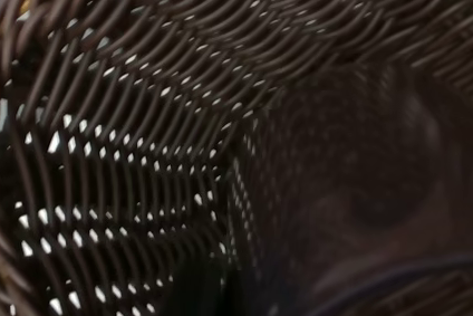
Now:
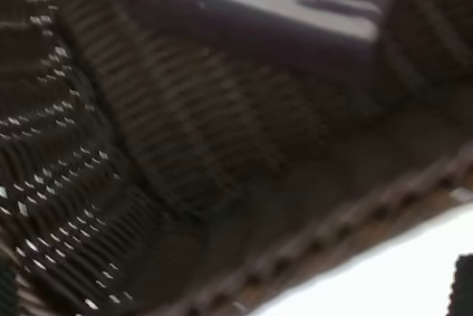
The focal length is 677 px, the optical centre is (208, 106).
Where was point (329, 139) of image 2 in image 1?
out of view
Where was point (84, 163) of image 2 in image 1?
out of view
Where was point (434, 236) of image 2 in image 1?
out of view
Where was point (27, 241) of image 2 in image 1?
out of view
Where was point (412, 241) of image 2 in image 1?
out of view
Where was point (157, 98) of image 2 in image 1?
[365, 311]
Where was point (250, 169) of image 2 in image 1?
out of view
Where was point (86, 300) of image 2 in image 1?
out of view
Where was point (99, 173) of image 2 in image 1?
out of view
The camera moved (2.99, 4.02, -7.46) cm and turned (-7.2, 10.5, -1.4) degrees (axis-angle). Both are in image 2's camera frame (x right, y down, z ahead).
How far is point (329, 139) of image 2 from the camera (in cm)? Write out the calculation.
Match in image 1: out of view, so can't triangulate
Depth ≈ 28.3 cm
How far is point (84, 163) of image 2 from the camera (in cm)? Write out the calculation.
Match in image 1: out of view, so can't triangulate
Depth ≈ 28.1 cm
